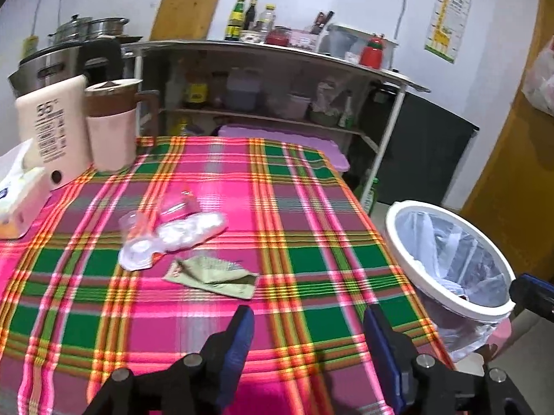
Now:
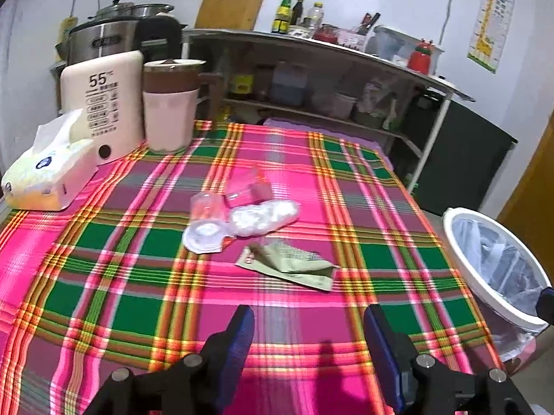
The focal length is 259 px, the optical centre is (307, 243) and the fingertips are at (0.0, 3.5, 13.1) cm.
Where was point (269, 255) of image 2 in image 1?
[191, 268]
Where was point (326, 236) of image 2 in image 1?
[253, 244]
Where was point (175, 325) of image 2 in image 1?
[111, 338]
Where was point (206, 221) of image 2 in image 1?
[139, 239]
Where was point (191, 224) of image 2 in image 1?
[127, 243]
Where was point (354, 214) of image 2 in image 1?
[286, 219]
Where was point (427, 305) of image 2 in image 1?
[359, 306]
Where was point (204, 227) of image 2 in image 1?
[138, 245]
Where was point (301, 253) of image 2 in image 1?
[222, 263]
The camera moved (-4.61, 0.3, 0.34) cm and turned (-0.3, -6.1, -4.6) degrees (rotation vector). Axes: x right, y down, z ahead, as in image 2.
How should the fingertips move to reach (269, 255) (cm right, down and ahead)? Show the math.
Same point in image 1: (191, 268)
Lens distortion: too large to triangulate
Estimated depth ≈ 21.4 cm
Right of the camera = (x − centre x) × depth ÷ focal length = (269 − 307) × 21.4 ÷ 259 = -3.1 cm
Down from the camera = (y − centre y) × depth ÷ focal length = (255 − 243) × 21.4 ÷ 259 = 1.0 cm
From the fingertips = (right, down, depth) − fingertips = (-3.1, 1.0, 21.4) − (0.0, 3.5, 13.1) = (-3.1, -2.5, 8.3) cm
Would the fingertips close on that exact spot? no
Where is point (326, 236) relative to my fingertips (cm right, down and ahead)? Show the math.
Same point in image 1: (253, 244)
Lens distortion: small
Without the rotation = (253, 244) rotated by (0.3, 6.1, 4.6) degrees = (281, 239)
Shift in x = 281 − 326 = -45 px
Pixels from centre = 281 − 307 = -26 px
Depth = (focal length × move right − pixels from centre × move ahead) ÷ shift = (259 × (-4.61) − (-26) × 0.34) ÷ (-45) = (-1193.99 − (-8.84)) ÷ (-45) = -1185.15 ÷ (-45) = 26.3 cm
Right of the camera = (x − centre x) × depth ÷ focal length = (326 − 307) × 26.3 ÷ 259 = 1.9 cm
Down from the camera = (y − centre y) × depth ÷ focal length = (236 − 243) × 26.3 ÷ 259 = -0.7 cm
From the fingertips = (right, down, depth) − fingertips = (1.9, -0.7, 26.3) − (0.0, 3.5, 13.1) = (1.9, -4.2, 13.2) cm
Would the fingertips close on that exact spot? no
